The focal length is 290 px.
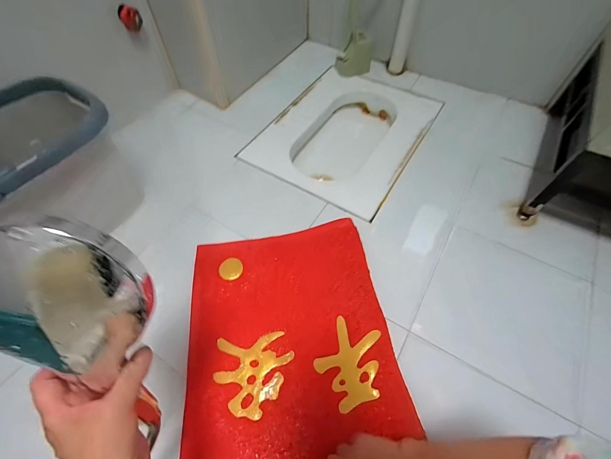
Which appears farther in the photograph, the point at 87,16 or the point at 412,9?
the point at 412,9

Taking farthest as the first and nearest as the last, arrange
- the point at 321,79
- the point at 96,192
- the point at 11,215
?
1. the point at 321,79
2. the point at 96,192
3. the point at 11,215

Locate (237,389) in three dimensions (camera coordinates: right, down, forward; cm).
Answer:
(-12.1, 28.5, 51.9)

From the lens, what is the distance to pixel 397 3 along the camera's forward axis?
0.900 m

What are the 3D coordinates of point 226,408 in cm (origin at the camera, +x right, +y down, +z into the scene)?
(-13.7, 30.7, 50.0)

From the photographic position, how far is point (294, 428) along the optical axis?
479 mm

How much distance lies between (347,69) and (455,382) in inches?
38.92

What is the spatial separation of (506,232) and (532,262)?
0.304 feet

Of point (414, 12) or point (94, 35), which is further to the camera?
point (414, 12)

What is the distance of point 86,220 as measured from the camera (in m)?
0.605

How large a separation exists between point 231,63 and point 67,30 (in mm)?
406

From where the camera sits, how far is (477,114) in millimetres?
915

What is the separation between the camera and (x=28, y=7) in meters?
0.620

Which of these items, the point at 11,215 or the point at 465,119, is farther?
the point at 465,119

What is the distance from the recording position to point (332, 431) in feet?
1.540

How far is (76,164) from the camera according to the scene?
1.865 feet

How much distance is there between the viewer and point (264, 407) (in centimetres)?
50.2

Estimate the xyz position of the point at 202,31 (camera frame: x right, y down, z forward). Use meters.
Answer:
(-0.283, -0.540, 0.794)

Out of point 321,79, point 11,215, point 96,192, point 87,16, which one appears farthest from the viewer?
point 321,79

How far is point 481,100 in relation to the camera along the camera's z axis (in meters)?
0.939

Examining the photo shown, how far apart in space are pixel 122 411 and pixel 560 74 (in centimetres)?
119.1

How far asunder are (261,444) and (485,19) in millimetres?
1364

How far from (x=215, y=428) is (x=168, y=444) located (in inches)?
3.41
